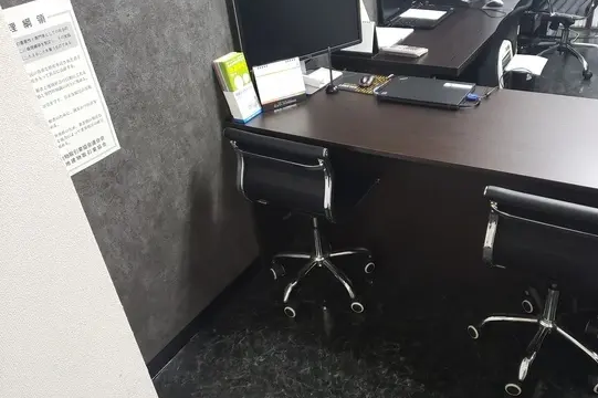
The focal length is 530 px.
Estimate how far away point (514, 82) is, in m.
2.255
